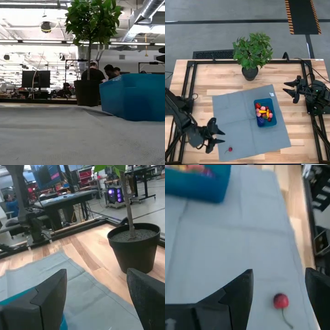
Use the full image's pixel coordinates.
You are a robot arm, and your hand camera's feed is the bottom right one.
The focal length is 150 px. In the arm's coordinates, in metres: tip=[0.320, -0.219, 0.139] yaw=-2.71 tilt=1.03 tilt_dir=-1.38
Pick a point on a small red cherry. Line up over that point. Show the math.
Small red cherry: pixel (281, 301)
Spot straight below the gripper: (236, 315)
Error right in the picture ≈ 0.065 m
Error up in the picture ≈ 0.023 m
Picture right, in the arm's axes = (cos(yaw), sin(yaw)) = (cos(-2.71), sin(-2.71)) = (-0.908, -0.418)
Picture up, in the arm's axes = (-sin(yaw), cos(yaw)) = (0.418, -0.908)
Move = error right × picture right + error up × picture up = 0.065 × (-0.908, -0.418) + 0.023 × (0.418, -0.908) = (-0.049, -0.048) m
New position = tip + move = (0.320, -0.219) + (-0.049, -0.048) = (0.271, -0.267) m
Distance to move = √((-0.049)² + (-0.048)²) = 0.069 m
Lined up before the move (within 0.02 m)? 0.069 ≥ 0.02, so no
